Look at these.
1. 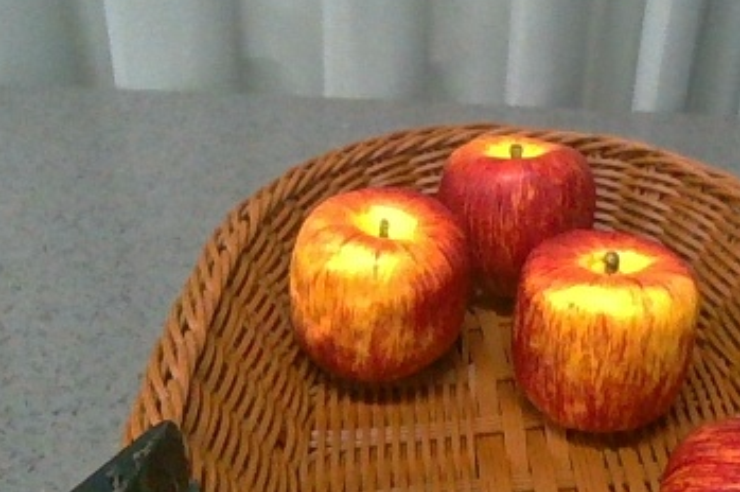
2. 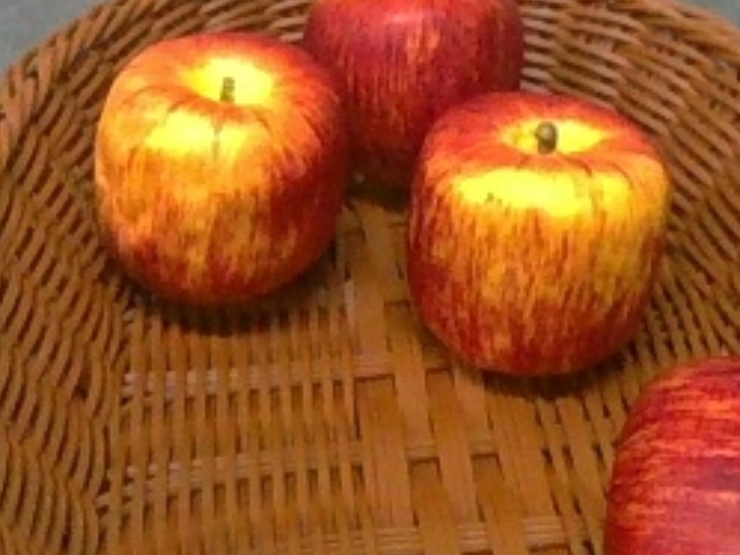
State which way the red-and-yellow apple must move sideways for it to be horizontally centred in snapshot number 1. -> left
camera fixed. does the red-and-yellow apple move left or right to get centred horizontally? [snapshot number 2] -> right
